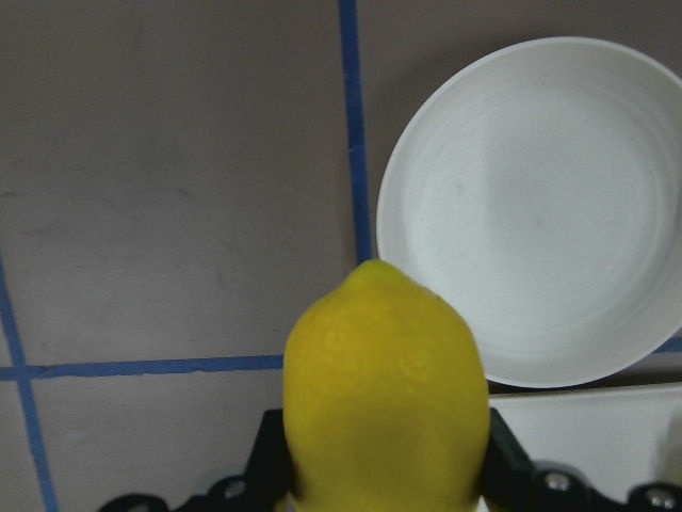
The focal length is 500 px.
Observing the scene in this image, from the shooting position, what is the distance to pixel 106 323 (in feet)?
1.08

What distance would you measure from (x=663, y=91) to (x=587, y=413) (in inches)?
8.11

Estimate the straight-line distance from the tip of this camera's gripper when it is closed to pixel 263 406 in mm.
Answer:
198

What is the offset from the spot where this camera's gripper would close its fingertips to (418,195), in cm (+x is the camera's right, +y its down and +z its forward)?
(3.3, -9.4, 13.9)

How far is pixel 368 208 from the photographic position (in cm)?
30.9

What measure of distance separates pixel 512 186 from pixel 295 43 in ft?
0.50

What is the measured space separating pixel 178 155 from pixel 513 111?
0.661 feet

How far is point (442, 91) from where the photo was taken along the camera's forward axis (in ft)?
0.86

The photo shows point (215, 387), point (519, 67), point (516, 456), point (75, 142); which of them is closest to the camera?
point (516, 456)

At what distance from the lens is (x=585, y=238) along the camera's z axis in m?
0.31

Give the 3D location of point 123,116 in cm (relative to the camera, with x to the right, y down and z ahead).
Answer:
(-13.3, -8.4, 30.0)

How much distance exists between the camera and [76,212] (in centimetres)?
31.4

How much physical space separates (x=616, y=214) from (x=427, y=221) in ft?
0.38

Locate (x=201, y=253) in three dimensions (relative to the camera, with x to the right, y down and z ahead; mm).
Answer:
(-90, -2, 318)

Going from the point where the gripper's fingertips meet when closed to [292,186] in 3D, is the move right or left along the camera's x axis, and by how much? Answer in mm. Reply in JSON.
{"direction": "left", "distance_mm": 43}

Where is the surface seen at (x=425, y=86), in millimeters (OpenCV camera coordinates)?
(48, -99, 291)

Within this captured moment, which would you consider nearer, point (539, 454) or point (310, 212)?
point (310, 212)

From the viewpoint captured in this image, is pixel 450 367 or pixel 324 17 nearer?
pixel 450 367

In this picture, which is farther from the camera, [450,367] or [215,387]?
[215,387]

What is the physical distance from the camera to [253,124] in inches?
11.76

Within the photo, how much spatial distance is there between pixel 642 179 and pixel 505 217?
0.08 meters

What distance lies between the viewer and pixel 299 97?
295 millimetres

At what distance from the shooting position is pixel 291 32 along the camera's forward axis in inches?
11.28

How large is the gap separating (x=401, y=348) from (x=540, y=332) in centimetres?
21.3

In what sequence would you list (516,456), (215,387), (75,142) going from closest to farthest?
(516,456) → (75,142) → (215,387)

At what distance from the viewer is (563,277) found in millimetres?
311

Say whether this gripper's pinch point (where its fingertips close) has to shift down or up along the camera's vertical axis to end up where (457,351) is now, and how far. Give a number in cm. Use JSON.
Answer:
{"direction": "up", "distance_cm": 3.0}
